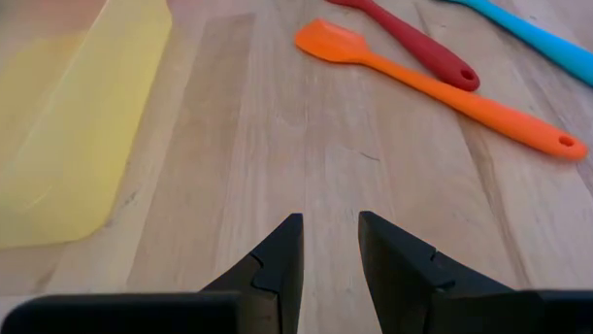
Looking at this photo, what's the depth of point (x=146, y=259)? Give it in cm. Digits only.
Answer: 16.7
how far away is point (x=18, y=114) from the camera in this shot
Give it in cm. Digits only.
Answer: 26.1
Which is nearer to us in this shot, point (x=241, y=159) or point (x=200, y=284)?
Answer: point (x=200, y=284)
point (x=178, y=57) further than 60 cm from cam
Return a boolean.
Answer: false
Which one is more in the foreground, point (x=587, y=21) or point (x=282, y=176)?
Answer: point (x=282, y=176)
